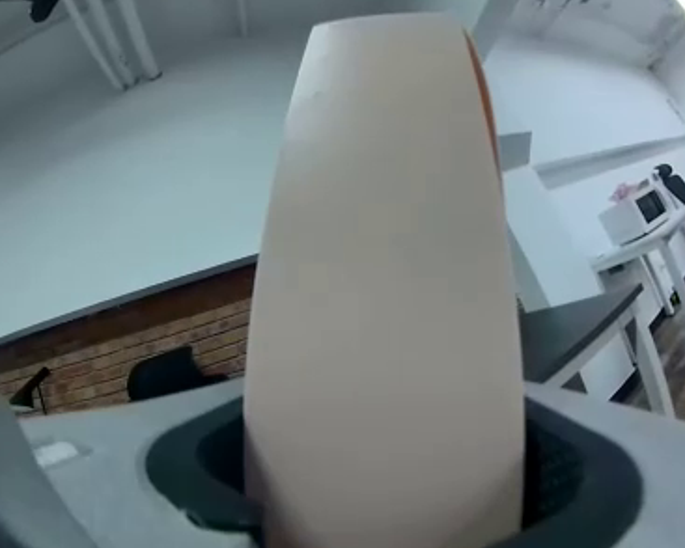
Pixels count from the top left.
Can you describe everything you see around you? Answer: A smooth, pale object stands upright right in front of me, between dark gripper parts, with a strip of orange along its right edge. Behind it is a room with tall white walls, a brick section at the lower left with a dark chair in front of it, and a dark-topped table with white legs on the right. Farther back on the right, a white microwave-like appliance sits on a white surface.
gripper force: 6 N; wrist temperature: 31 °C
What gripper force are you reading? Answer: 6 N
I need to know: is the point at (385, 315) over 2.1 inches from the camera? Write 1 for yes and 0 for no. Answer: 1
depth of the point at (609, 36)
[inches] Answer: 79.3
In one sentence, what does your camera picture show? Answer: It shows a close-up of a pale, smooth object between the dark parts of my gripper, with a white-walled room and some furniture behind it.
